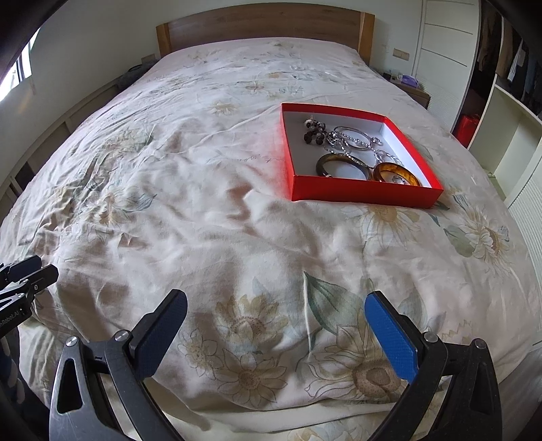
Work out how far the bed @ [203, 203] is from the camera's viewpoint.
22.5 cm
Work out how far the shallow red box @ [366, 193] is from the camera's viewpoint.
20.6 cm
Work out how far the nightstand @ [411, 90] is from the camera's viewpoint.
112.6 cm
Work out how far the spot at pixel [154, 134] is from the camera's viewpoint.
35.2 cm
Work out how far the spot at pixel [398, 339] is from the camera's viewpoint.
6.8 cm
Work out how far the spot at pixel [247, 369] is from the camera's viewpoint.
13.6 cm
